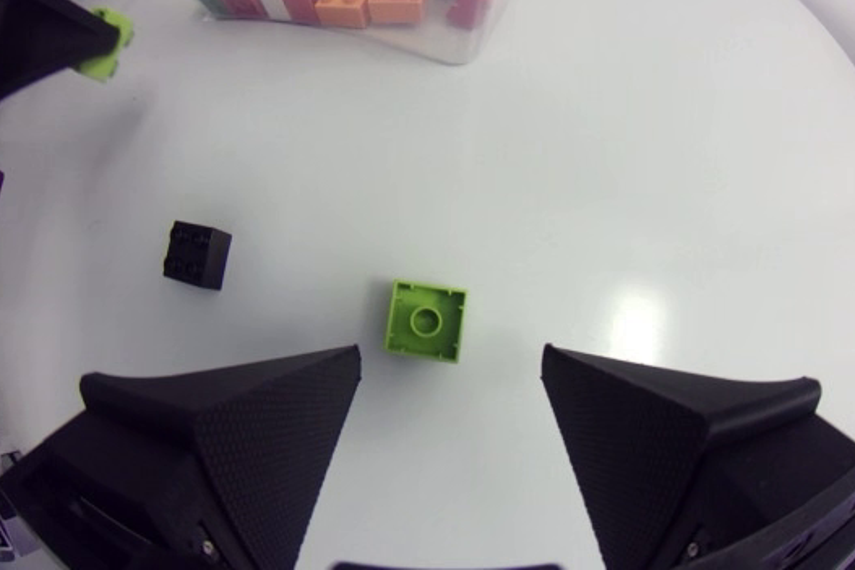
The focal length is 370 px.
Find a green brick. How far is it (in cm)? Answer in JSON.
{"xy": [425, 317], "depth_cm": 15.7}
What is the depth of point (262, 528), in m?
0.05
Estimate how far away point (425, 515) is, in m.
0.16
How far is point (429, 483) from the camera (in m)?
0.16
